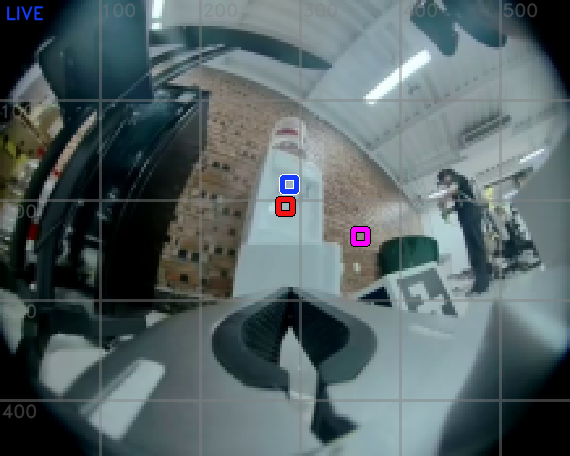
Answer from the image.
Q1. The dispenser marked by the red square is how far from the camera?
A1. 0.535 m

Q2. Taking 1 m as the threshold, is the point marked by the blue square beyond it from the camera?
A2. no

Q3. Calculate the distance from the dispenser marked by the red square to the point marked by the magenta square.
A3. 1.173 m

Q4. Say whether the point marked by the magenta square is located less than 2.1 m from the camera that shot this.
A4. yes

